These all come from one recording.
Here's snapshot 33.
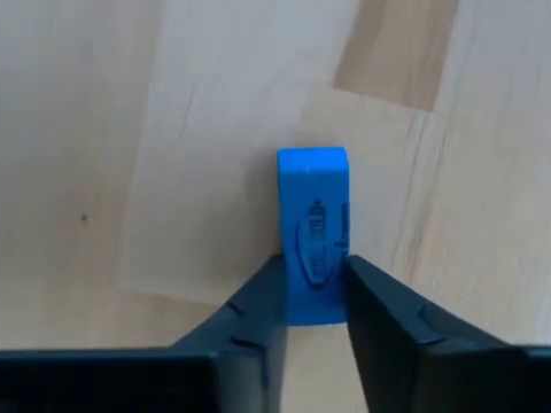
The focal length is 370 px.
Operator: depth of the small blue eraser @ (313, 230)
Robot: 9.6 cm
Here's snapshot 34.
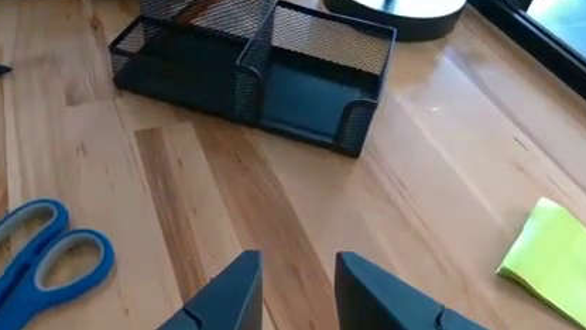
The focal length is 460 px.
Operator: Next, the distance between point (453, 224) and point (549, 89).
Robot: 22.3 cm
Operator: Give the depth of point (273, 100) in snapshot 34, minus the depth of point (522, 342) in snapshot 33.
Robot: 26.6 cm
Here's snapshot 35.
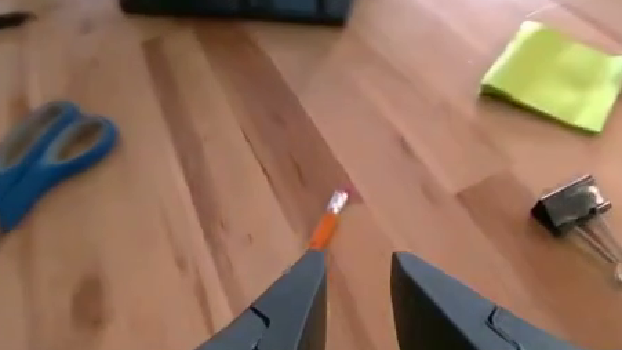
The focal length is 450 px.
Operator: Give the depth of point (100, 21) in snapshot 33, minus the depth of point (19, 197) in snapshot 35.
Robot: -16.7 cm
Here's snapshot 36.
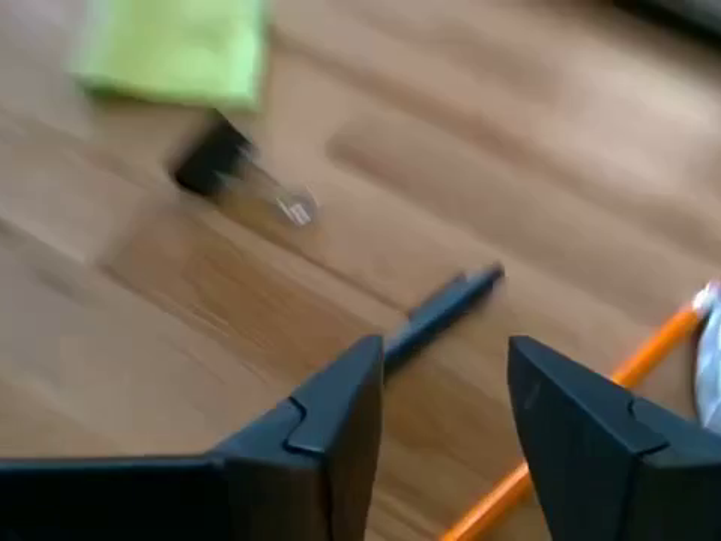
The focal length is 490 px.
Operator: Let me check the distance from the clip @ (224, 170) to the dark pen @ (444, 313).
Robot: 11.4 cm
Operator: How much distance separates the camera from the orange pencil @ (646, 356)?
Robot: 19.0 cm
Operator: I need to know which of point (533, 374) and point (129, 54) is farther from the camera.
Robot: point (129, 54)
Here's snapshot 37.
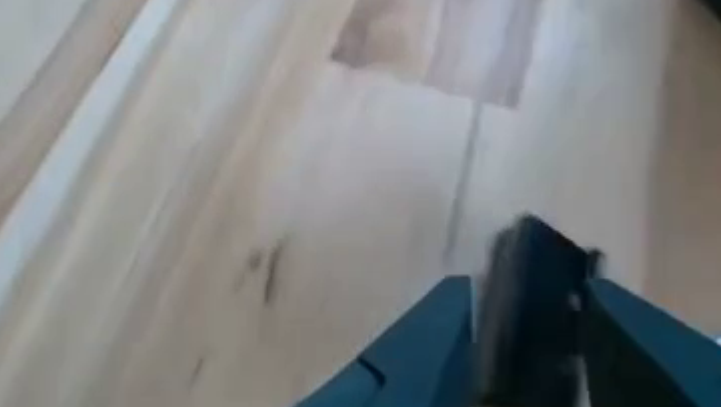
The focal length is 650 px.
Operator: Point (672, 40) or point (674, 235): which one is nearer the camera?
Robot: point (674, 235)
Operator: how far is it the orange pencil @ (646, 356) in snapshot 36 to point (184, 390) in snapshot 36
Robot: 18.0 cm
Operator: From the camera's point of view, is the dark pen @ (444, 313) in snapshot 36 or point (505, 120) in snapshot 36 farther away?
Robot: point (505, 120) in snapshot 36
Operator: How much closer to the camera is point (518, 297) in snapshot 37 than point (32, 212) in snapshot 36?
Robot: 9.4 cm
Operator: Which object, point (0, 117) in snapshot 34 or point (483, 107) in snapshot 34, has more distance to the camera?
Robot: point (483, 107) in snapshot 34
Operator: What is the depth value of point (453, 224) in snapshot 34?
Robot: 32.4 cm
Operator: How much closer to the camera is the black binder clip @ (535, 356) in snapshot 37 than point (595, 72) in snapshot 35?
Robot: 18.0 cm
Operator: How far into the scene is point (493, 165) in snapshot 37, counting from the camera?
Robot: 13.8 cm
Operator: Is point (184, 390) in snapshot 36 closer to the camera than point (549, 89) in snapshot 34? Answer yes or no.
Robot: yes
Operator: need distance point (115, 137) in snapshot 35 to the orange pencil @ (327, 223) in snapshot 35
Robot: 15.7 cm
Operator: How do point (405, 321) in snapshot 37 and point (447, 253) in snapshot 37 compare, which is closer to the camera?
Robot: point (405, 321) in snapshot 37
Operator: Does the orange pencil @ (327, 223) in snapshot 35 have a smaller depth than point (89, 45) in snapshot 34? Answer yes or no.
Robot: yes
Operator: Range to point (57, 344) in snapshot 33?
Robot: 10.7 cm
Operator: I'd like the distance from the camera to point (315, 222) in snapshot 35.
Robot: 24.3 cm
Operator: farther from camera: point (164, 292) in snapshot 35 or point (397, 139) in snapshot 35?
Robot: point (397, 139) in snapshot 35
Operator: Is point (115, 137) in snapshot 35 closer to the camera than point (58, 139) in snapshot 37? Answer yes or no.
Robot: no
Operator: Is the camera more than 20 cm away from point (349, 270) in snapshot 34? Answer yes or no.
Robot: no
